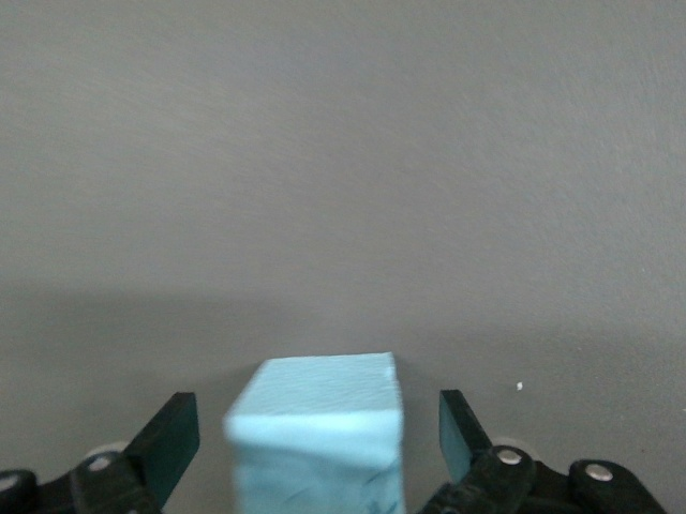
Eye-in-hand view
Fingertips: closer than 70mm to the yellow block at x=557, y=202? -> I don't see any yellow block in this image.
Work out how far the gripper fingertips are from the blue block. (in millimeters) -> about 29mm
